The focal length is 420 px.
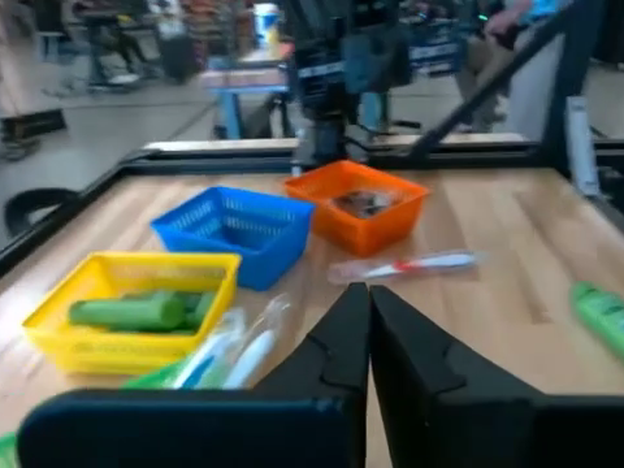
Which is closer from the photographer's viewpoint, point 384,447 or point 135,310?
point 384,447

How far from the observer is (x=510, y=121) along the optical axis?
0.70m

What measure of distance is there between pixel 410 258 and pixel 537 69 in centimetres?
39.1

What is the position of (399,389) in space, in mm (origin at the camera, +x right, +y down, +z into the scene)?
(15, 27, 73)

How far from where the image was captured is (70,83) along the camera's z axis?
4.22 metres

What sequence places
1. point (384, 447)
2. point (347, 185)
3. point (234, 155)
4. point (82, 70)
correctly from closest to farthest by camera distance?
point (384, 447), point (347, 185), point (234, 155), point (82, 70)

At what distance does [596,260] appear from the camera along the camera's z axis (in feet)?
1.42

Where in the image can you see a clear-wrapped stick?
(406,267)

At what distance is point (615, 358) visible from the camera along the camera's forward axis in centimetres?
32.0

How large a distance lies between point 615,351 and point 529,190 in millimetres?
313

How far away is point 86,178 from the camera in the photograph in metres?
2.72

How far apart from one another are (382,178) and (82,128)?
3868mm

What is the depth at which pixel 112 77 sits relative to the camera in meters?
4.31

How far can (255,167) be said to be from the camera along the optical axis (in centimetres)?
70.9

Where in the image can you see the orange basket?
(355, 207)

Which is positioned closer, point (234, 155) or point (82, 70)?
point (234, 155)

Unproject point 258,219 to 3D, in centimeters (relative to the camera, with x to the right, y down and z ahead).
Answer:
(-6.3, -1.8, 50.3)

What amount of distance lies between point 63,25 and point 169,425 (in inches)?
198.04

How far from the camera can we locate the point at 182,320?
36.3 centimetres
